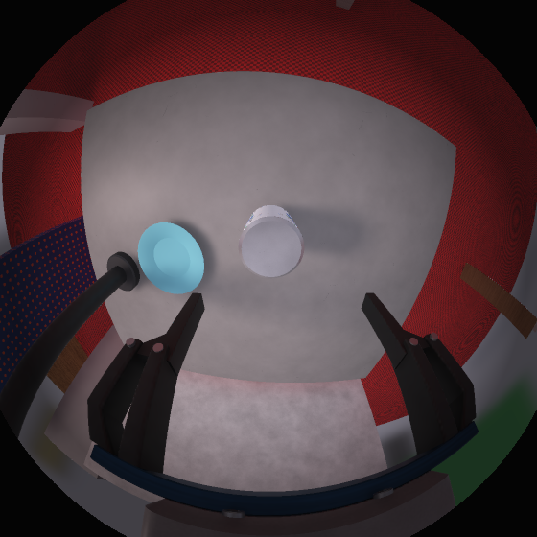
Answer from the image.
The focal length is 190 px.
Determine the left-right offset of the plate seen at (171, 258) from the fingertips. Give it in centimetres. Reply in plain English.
The lateral shift required before the jaws line up with the plate seen at (171, 258) is 19.5 cm to the left.
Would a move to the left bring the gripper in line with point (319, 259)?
Nope.
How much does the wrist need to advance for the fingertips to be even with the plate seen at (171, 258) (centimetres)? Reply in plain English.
The fingertips would come level with the plate seen at (171, 258) after a forward move of 21.4 cm.
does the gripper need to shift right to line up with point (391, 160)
Yep.
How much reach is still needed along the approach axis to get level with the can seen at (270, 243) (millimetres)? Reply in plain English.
Looking down the gripper's axis, the fingertips are behind the can seen at (270, 243) by 109 mm.
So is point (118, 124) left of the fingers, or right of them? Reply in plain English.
The side of the gripper that point (118, 124) is on is the left.
